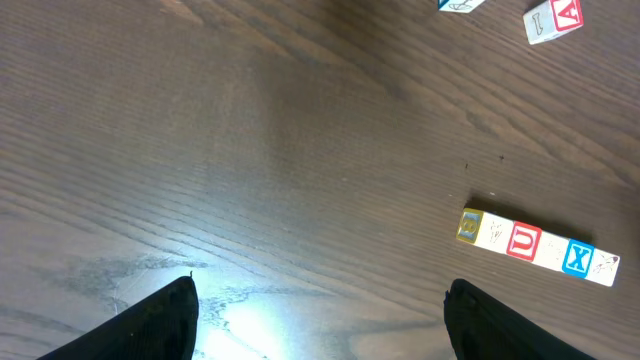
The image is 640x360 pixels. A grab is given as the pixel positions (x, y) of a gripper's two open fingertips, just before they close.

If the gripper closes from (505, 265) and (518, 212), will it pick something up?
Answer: Yes

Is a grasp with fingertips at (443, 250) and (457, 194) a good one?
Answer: No

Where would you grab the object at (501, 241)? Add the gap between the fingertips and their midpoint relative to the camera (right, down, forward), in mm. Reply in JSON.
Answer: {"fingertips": [[521, 271], [536, 218]], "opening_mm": 52, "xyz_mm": [196, 61, 306]}

